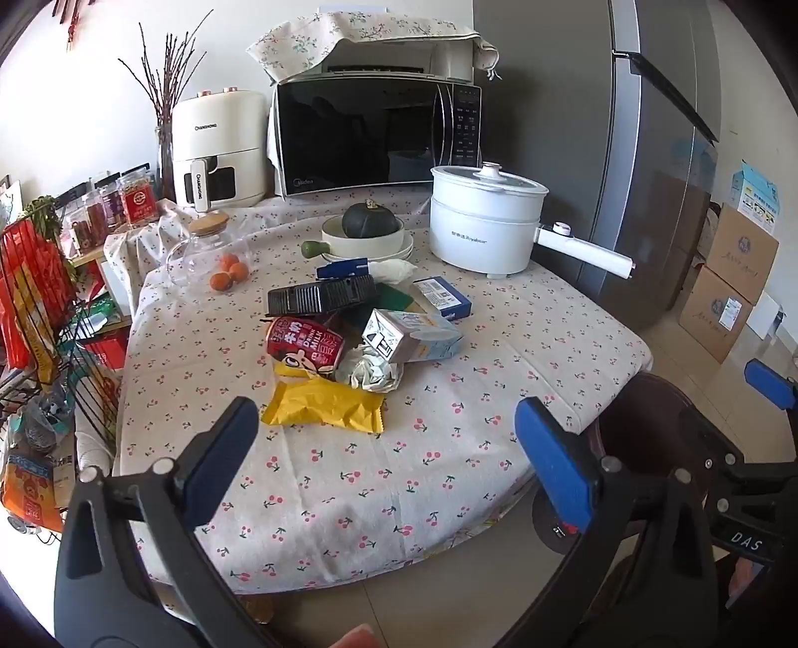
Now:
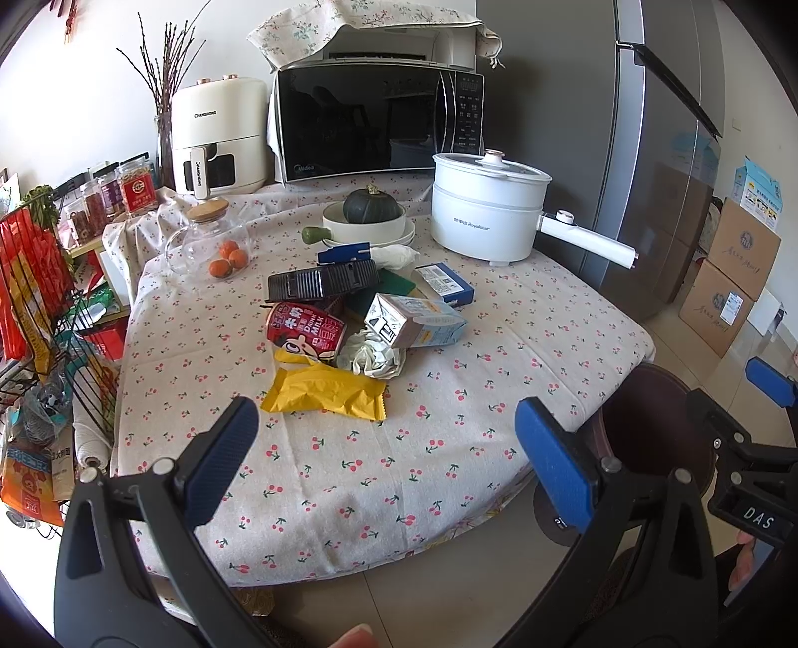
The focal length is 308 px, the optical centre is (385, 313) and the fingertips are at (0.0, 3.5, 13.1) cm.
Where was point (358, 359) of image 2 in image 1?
[357, 373]
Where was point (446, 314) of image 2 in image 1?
[442, 329]
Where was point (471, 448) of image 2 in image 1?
[467, 460]
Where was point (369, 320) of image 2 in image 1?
[367, 335]
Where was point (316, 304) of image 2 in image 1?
[315, 319]
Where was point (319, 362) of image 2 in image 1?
[318, 376]
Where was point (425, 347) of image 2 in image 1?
[422, 361]
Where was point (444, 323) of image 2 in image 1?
[441, 338]
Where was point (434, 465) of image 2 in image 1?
[431, 476]
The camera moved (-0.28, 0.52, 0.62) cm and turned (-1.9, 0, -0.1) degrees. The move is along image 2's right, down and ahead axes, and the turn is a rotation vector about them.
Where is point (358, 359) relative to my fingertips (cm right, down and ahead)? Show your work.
In image 1: (357, 373)
Lens distortion: small
With the camera's turn undone = (357, 373) rotated by (1.9, 0, 0.1) degrees = (357, 362)
Parallax in y = 362 - 359 = 3 px, too small to triangulate
Depth by eye ~ 32.6 cm
Right of the camera = (x - centre x) * depth / focal length = (358 - 385) * 32.6 / 308 = -2.9 cm
Down from the camera = (y - centre y) * depth / focal length = (359 - 313) * 32.6 / 308 = 4.9 cm
Offset = (right, down, depth) - fingertips = (-2.9, 4.9, 32.6) - (0.0, 3.5, 13.1) = (-2.9, 1.4, 19.5) cm
If I closed now, would that point be between the fingertips? no
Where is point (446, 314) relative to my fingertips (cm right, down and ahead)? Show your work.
In image 1: (442, 329)
Lens distortion: small
With the camera's turn undone = (442, 329) rotated by (1.9, 0, 0.1) degrees = (442, 319)
Parallax in y = 319 - 314 = 5 px, too small to triangulate
Depth by eye ~ 34.0 cm
Right of the camera = (x - centre x) * depth / focal length = (446 - 385) * 34.0 / 308 = 6.7 cm
Down from the camera = (y - centre y) * depth / focal length = (314 - 313) * 34.0 / 308 = 0.1 cm
Offset = (right, down, depth) - fingertips = (6.7, 0.1, 34.0) - (0.0, 3.5, 13.1) = (6.7, -3.4, 20.9) cm
If I closed now, would that point be between the fingertips? no
